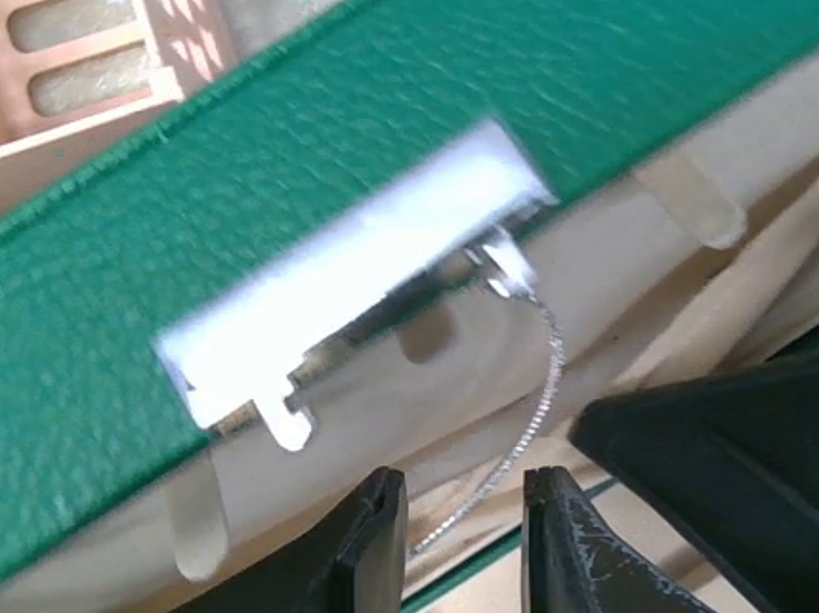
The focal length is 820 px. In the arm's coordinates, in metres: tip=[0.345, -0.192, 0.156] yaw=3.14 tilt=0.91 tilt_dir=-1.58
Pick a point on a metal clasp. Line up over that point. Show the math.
Metal clasp: at (356, 275)
Spot straight below the gripper: (481, 466)
Gap right in the image ~ -0.007 m
Gap up in the image ~ 0.023 m
Image right, in the arm's axes = (cos(yaw), sin(yaw)) = (cos(3.14), sin(3.14)) = (-1.000, 0.002)
Image up, in the arm's axes = (-sin(yaw), cos(yaw)) = (-0.002, -1.000)
Move = gap right * image right + gap up * image up = -0.007 * (-1.000, 0.002) + 0.023 * (-0.002, -1.000) = (0.007, -0.023) m
Goal = tip + move = (0.345, -0.192) + (0.007, -0.023) = (0.352, -0.215) m
Distance to move = sqrt(0.007**2 + (-0.023)**2) = 0.024 m
Already lined up (within 0.02 m)? 0.024 >= 0.02, so no
